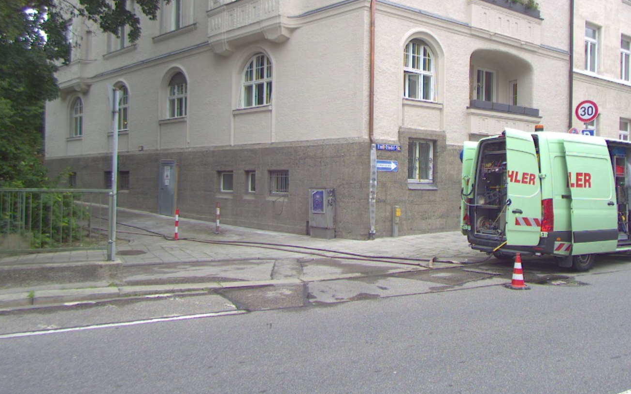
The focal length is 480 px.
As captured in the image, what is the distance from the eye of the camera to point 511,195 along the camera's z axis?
8197mm

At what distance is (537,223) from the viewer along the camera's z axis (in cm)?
858

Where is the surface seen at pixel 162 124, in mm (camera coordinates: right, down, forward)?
(-6510, -2973, 20275)

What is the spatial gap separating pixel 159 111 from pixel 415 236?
12832 millimetres

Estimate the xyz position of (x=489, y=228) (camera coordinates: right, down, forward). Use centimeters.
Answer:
(344, 59, 937)

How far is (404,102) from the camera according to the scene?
14.3 meters

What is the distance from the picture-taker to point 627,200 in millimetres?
10353

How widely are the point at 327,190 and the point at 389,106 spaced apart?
3035 mm

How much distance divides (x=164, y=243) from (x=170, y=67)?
32.2ft

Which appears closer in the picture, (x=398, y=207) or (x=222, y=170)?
(x=398, y=207)

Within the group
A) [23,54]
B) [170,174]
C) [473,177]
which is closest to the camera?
[473,177]

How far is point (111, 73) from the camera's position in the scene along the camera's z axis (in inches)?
916

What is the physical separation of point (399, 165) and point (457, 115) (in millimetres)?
3056

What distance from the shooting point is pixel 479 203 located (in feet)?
33.1

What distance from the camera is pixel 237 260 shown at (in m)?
9.76

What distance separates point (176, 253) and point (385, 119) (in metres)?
7.04

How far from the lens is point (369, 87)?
13.4m

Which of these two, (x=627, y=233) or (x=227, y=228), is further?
(x=227, y=228)

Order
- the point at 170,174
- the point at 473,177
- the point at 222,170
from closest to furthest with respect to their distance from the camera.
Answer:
the point at 473,177, the point at 222,170, the point at 170,174

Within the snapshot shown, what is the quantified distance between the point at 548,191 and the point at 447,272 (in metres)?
7.05

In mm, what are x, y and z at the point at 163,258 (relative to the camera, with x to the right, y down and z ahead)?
(-3245, 1251, 10292)

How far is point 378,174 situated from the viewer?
13788 millimetres

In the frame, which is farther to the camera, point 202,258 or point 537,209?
point 202,258
